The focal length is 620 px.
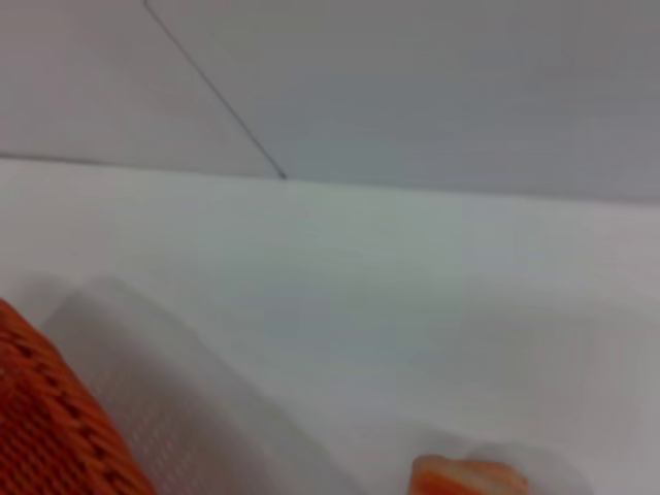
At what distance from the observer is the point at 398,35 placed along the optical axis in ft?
0.811

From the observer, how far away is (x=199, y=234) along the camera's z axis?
0.426 meters

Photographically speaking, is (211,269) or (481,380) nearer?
(481,380)

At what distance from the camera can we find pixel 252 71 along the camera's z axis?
30.3 cm

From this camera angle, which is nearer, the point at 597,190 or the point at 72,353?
the point at 597,190

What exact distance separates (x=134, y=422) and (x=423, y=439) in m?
0.175

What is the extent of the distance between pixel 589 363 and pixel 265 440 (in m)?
0.168

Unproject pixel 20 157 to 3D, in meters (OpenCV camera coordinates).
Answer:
(-0.271, -0.079, 0.540)

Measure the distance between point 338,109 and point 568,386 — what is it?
17.0cm

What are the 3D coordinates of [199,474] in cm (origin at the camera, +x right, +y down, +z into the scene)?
(-7.4, 12.1, 33.8)

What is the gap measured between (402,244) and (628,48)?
0.167 m

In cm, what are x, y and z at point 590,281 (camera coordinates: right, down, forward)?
(12.4, 1.6, 30.8)

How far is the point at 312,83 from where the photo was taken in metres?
0.296

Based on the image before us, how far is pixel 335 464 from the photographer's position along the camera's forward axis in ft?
1.029

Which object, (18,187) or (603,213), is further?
(18,187)

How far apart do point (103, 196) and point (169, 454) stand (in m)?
0.221

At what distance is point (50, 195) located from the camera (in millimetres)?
513

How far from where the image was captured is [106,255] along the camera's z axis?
0.453 metres

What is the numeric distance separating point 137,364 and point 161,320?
31mm

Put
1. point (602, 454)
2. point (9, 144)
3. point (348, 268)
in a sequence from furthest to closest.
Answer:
point (9, 144)
point (348, 268)
point (602, 454)

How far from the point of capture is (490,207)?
0.345m

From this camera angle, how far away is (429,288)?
1.112ft

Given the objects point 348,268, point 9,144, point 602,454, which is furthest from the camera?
point 9,144
